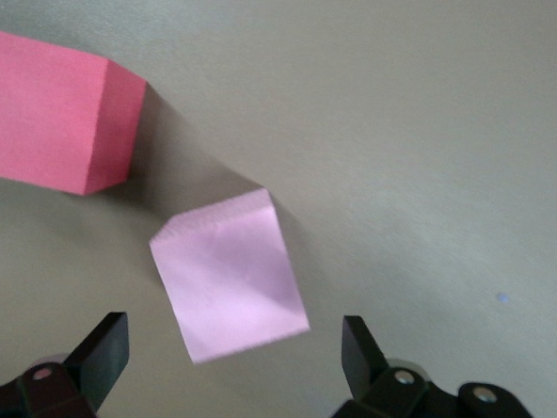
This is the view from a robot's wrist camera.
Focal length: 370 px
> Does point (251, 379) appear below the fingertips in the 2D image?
yes
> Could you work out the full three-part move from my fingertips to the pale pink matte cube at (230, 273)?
0.2 cm to the left, 2.8 cm up and 0.0 cm back
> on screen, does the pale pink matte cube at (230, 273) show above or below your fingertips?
above
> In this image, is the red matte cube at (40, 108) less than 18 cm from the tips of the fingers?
yes
